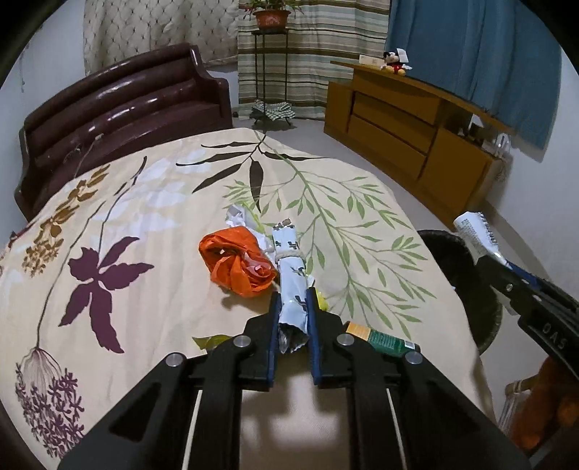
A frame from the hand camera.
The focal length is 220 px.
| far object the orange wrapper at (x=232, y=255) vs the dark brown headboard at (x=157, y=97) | dark brown headboard |
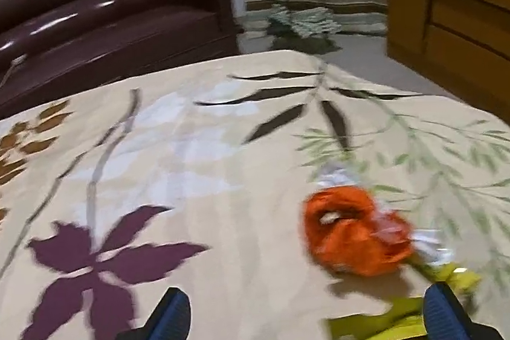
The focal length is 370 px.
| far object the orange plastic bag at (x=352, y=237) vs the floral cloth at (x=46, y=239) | floral cloth |
